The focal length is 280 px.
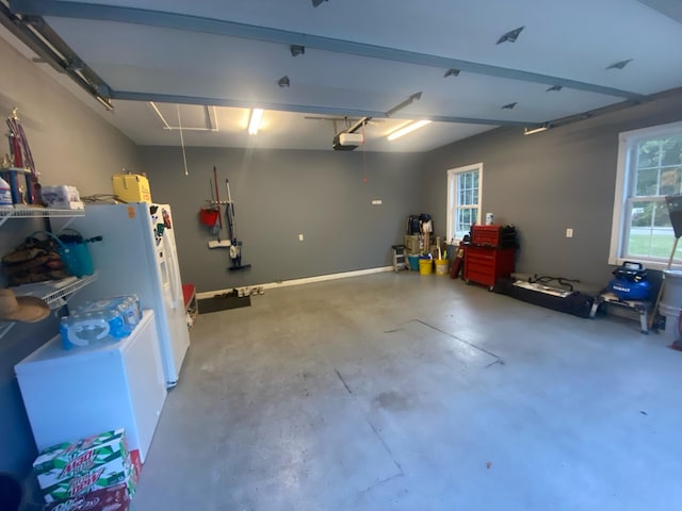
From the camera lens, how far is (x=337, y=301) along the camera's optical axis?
15.2 feet

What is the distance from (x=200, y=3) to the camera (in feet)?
4.83

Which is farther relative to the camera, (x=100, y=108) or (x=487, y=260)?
(x=487, y=260)

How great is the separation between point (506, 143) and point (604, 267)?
241 centimetres

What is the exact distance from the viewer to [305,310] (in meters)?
4.30

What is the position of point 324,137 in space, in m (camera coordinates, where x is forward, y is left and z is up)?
(4.82, 0.28, 2.03)

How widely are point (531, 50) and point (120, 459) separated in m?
3.68

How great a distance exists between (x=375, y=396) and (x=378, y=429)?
13.5 inches

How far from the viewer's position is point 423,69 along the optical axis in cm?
232

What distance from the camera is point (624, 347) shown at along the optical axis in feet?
9.09

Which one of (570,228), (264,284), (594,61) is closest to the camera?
(594,61)

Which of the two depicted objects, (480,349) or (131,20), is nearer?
(131,20)

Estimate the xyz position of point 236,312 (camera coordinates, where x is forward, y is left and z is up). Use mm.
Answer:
(4359, 1632, -886)

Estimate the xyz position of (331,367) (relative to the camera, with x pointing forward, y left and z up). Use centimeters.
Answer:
(270, 9, -108)

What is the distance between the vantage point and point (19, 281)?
5.20 ft

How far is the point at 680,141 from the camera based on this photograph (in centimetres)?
304

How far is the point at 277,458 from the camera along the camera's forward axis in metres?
1.74

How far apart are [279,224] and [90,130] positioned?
3101 millimetres

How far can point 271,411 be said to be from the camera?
216 centimetres

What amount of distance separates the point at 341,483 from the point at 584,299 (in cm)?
365

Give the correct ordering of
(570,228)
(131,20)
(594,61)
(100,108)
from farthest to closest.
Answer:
(570,228), (100,108), (594,61), (131,20)

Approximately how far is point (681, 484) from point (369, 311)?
3013 mm

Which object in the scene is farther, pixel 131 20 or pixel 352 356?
pixel 352 356
